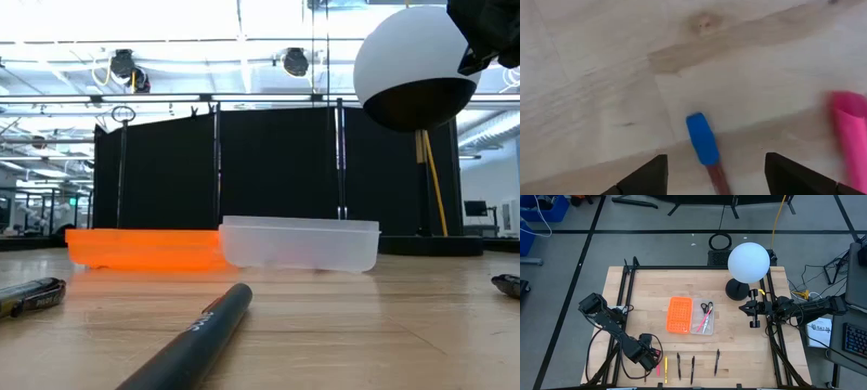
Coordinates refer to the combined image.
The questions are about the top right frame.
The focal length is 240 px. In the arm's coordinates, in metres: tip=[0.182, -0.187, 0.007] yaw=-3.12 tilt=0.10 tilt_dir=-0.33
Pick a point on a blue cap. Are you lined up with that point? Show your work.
Blue cap: pixel (703, 138)
Spot straight below the gripper: (715, 137)
Error right in the image ≈ -0.007 m
Error up in the image ≈ -0.001 m
Image right, in the arm's axes = (cos(yaw), sin(yaw)) = (cos(-3.12), sin(-3.12)) = (-1.000, -0.022)
Image up, in the arm's axes = (-sin(yaw), cos(yaw)) = (0.022, -1.000)
Move = error right * image right + error up * image up = -0.007 * (-1.000, -0.022) + (-0.001) * (0.022, -1.000) = (0.007, 0.001) m
New position = tip + move = (0.182, -0.187) + (0.007, 0.001) = (0.189, -0.186) m
Length of the move = sqrt(0.007^2 + 0.001^2) = 0.007 m
Lined up (within 0.02 m)? 0.007 < 0.02, so yes
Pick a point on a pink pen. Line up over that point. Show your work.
Pink pen: pixel (858, 138)
Spot straight below the gripper: (715, 137)
Error right in the image ≈ 0.074 m
Error up in the image ≈ 0.003 m
Image right, in the arm's axes = (cos(yaw), sin(yaw)) = (cos(-3.12), sin(-3.12)) = (-1.000, -0.022)
Image up, in the arm's axes = (-sin(yaw), cos(yaw)) = (0.022, -1.000)
Move = error right * image right + error up * image up = 0.074 * (-1.000, -0.022) + 0.003 * (0.022, -1.000) = (-0.074, -0.005) m
New position = tip + move = (0.182, -0.187) + (-0.074, -0.005) = (0.108, -0.192) m
Length of the move = sqrt((-0.074)^2 + (-0.005)^2) = 0.074 m
Already lined up (within 0.02 m)? 0.074 >= 0.02, so no
